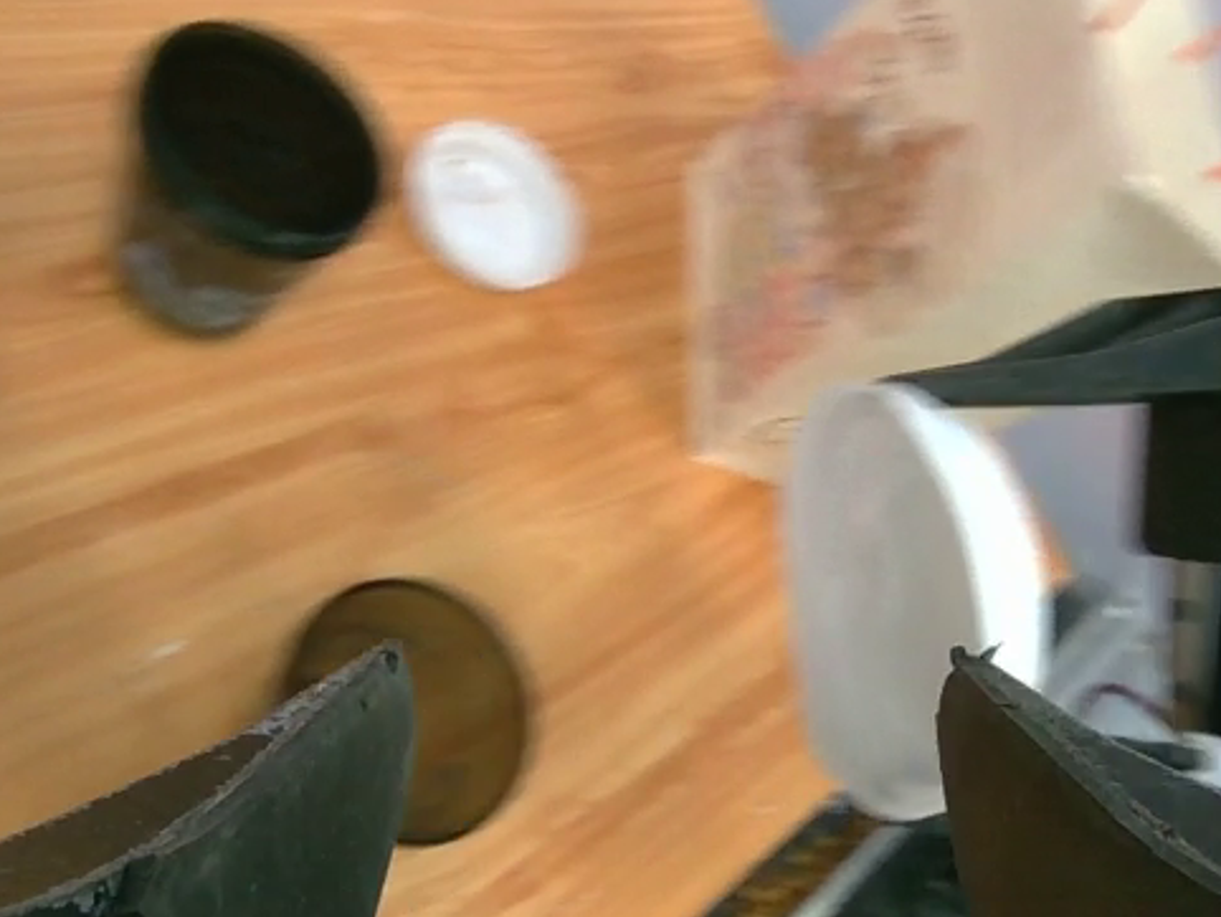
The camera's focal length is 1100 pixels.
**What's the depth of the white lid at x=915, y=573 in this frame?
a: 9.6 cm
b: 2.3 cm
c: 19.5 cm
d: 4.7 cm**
c

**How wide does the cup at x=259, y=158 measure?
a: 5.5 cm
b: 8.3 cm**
b

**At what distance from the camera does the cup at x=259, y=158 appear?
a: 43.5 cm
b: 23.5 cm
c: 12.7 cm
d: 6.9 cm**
a

